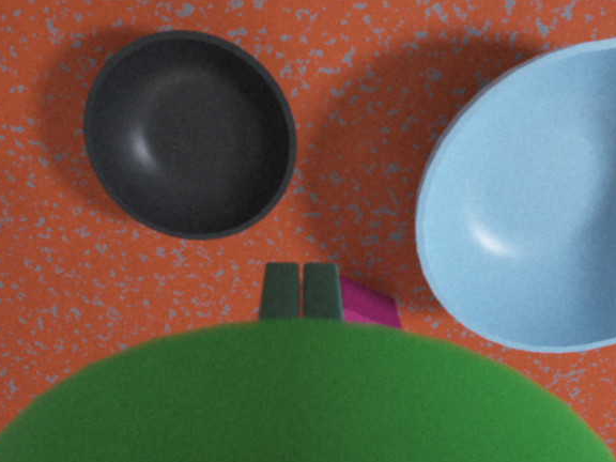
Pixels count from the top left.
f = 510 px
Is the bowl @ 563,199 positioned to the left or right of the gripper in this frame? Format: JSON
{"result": "right"}
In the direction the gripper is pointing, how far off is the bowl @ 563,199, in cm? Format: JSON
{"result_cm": 11.1}
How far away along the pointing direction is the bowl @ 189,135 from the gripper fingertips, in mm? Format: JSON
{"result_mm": 114}
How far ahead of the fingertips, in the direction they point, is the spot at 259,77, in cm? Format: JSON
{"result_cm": 9.7}
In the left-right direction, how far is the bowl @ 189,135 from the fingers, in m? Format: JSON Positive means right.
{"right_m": -0.050}
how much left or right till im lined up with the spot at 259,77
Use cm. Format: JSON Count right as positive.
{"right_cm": -1.7}
